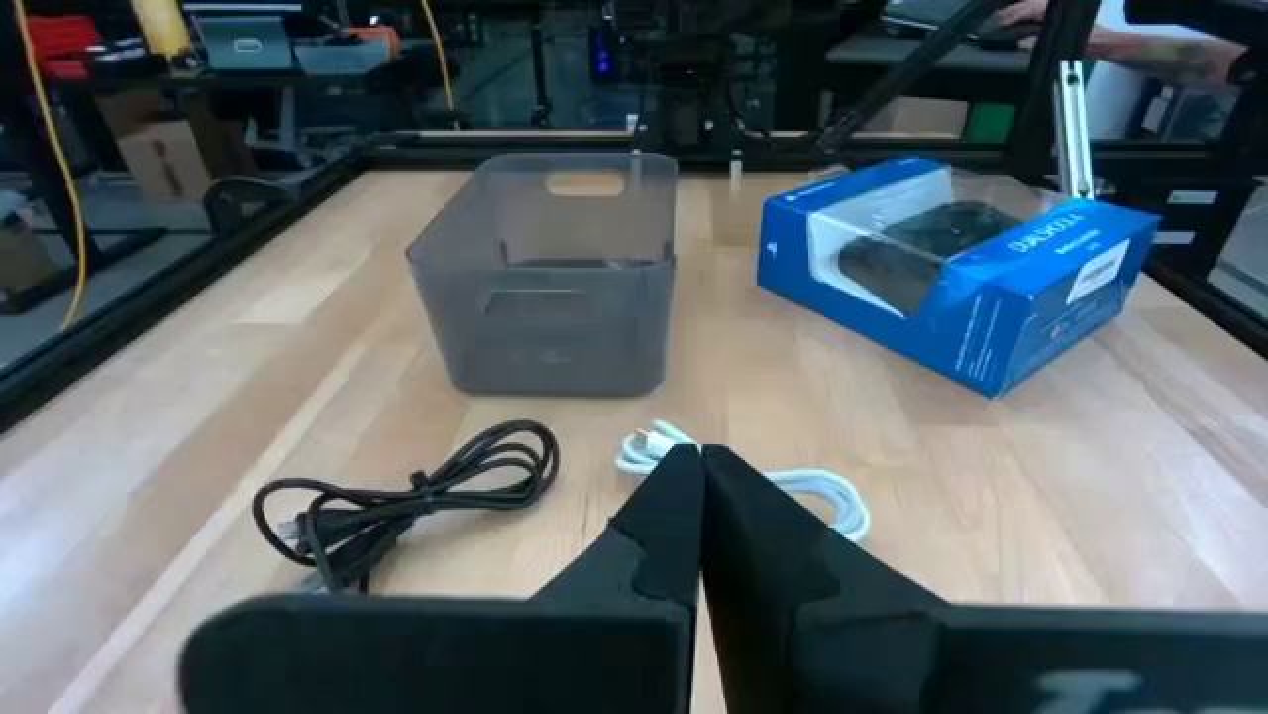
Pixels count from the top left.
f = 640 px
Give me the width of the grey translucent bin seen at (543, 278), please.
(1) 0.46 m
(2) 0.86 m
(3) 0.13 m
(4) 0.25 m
3
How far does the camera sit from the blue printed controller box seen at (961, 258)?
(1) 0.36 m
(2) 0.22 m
1
